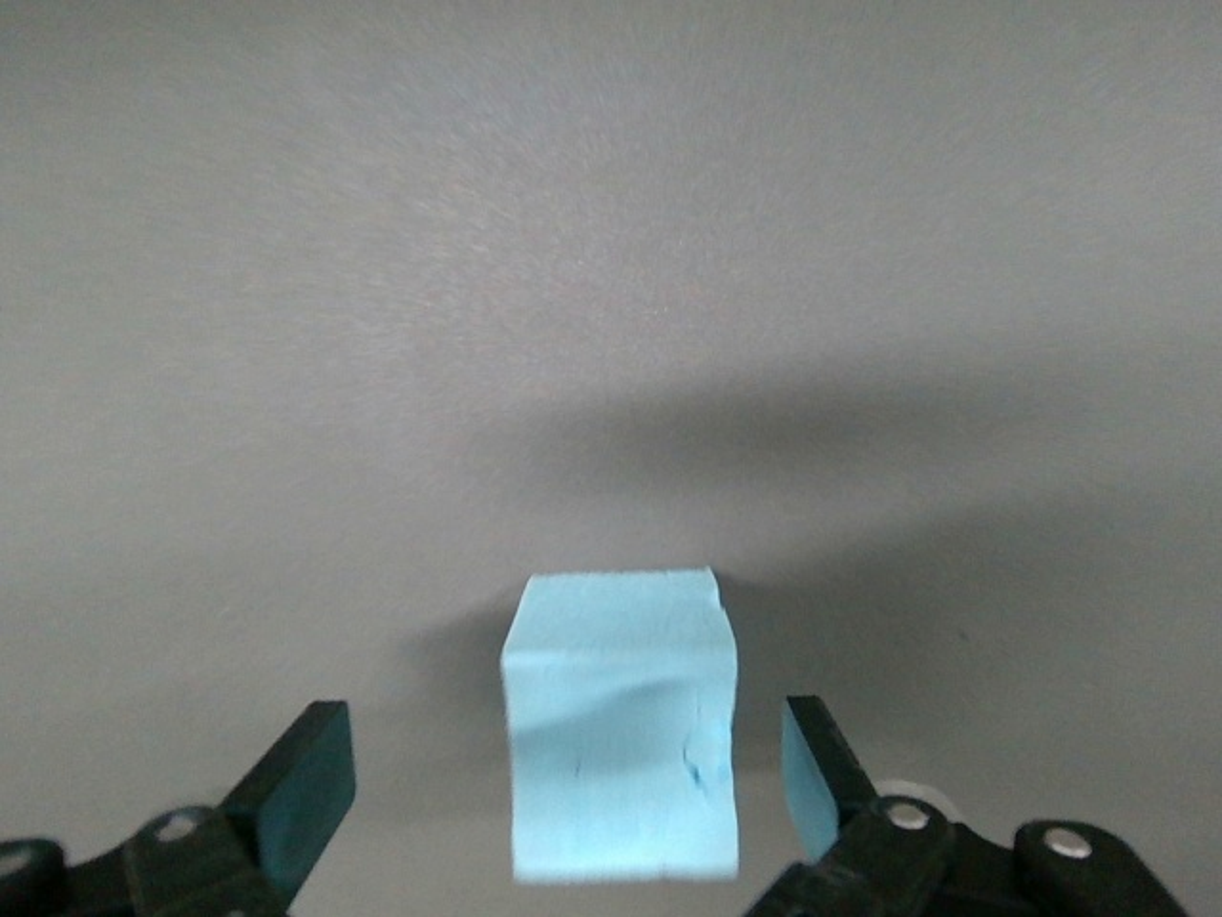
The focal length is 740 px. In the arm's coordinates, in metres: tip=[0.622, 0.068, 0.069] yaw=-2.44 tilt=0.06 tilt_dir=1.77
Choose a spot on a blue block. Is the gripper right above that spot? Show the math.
Blue block: pixel (617, 660)
Going straight down, the gripper lands at: (575, 717)
Error right in the picture: about 0.010 m
Error up in the picture: about 0.014 m
Picture right, in the arm's axes = (cos(yaw), sin(yaw)) = (cos(-2.44), sin(-2.44)) = (-0.764, -0.645)
Picture up, in the arm's axes = (-sin(yaw), cos(yaw)) = (0.645, -0.764)
Move = error right * picture right + error up * picture up = 0.010 * (-0.764, -0.645) + 0.014 * (0.645, -0.764) = (0.001, -0.017) m
Target = tip + move = (0.622, 0.068) + (0.001, -0.017) = (0.623, 0.051) m
Length of the move = sqrt(0.001^2 + (-0.017)^2) = 0.017 m
Lined up (within 0.02 m)? 0.017 < 0.02, so yes
